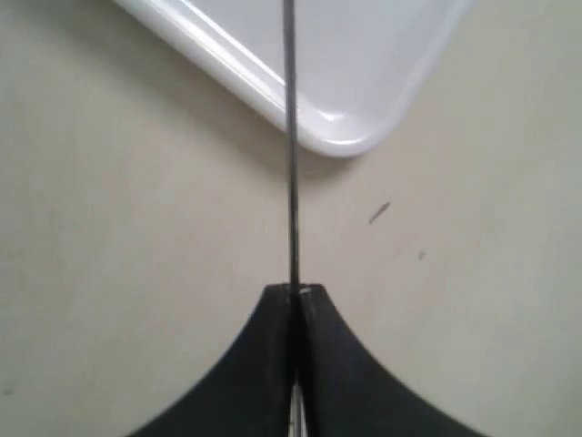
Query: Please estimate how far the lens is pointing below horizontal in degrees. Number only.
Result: 65
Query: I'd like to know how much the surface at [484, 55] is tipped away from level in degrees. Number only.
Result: 0
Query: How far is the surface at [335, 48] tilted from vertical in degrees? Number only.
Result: 89
